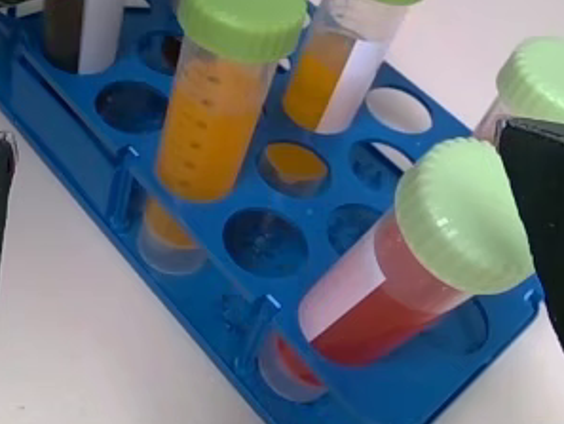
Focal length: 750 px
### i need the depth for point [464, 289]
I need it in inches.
Around 6.5 inches.

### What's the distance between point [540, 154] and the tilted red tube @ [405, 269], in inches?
About 3.2 inches.

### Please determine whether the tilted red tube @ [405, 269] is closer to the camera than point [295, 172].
Yes.

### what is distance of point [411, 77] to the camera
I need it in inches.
That's 15.5 inches.

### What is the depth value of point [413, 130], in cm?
The depth is 34.8 centimetres.

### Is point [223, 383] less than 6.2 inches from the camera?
No.

